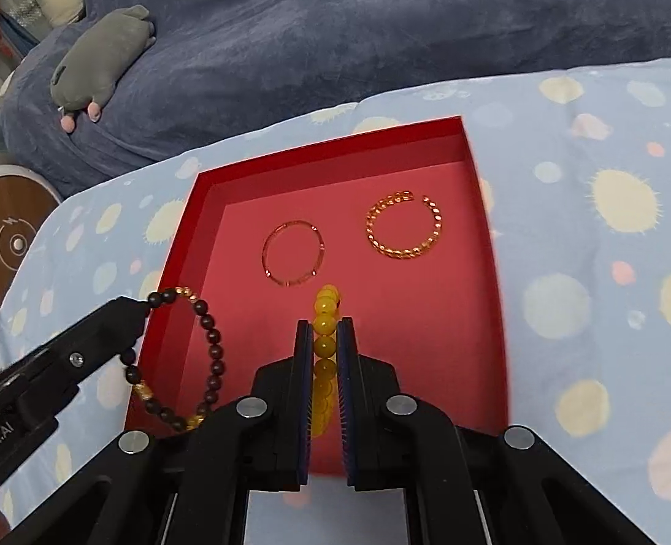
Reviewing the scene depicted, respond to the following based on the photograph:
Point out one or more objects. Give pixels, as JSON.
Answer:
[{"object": "amber bead bracelet", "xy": [325, 347]}]

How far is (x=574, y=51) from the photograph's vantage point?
58.2 cm

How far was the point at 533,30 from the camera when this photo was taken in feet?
1.877

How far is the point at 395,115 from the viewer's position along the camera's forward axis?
1.157 feet

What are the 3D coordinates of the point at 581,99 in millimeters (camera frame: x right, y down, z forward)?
(237, -159, 280)

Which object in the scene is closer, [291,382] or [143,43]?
[291,382]

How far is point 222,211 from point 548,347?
305mm

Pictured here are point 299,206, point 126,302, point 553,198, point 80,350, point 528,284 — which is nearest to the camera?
point 80,350

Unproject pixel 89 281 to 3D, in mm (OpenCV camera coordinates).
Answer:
(-302, 17, 399)

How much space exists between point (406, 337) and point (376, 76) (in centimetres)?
64.7

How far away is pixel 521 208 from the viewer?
25.5cm

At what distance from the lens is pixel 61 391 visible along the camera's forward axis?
0.086 meters

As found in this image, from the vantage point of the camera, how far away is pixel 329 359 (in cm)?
12.3

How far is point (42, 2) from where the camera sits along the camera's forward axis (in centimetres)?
97.7

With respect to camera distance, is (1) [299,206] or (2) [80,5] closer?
(1) [299,206]

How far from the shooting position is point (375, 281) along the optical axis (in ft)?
0.883

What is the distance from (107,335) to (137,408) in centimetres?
14.2

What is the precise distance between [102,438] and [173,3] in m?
1.303
